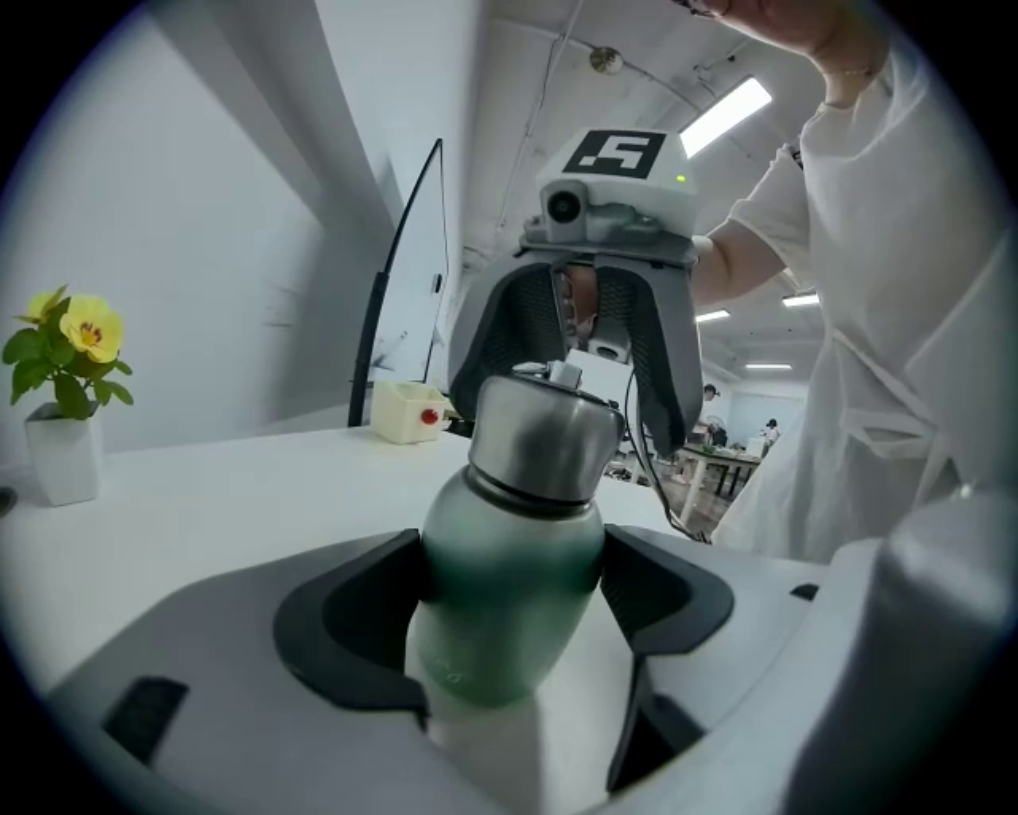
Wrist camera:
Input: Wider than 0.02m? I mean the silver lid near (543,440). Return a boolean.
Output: true
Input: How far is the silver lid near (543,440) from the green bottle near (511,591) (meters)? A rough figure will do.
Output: approximately 0.05m
